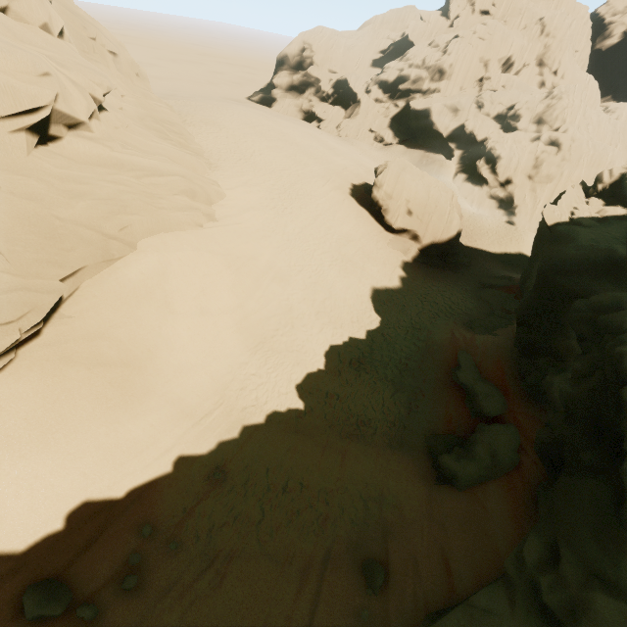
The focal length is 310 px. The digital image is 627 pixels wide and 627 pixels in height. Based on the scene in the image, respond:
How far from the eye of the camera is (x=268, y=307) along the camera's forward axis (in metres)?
17.2

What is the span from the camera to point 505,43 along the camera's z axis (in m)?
50.9

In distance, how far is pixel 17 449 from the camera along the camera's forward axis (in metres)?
7.25

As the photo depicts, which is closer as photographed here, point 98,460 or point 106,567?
point 106,567

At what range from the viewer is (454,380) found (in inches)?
634

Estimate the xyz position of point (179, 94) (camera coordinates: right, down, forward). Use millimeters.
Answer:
(-30126, -49327, 70625)

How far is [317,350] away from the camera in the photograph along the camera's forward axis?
16.5 m

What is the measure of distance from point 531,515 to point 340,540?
19.6ft

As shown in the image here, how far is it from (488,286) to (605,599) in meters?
23.1

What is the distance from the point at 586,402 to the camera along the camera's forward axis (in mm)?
8289

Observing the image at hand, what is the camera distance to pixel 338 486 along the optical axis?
10812 mm

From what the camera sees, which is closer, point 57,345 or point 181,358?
point 57,345

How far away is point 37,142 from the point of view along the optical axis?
37.2 feet

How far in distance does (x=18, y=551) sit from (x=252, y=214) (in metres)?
19.0

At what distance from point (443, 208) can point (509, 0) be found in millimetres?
59518

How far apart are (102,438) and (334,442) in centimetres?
796

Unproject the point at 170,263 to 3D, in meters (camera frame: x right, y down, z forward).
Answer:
(-6.20, -2.19, 13.62)

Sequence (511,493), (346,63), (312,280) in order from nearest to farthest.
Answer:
(511,493), (312,280), (346,63)

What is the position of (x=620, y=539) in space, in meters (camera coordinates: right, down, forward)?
(6.79, 4.99, 6.93)

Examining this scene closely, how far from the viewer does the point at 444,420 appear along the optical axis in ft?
47.5

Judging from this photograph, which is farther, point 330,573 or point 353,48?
point 353,48

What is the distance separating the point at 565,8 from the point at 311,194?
7551 cm

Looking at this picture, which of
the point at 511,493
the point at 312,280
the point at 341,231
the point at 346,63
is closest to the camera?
the point at 511,493
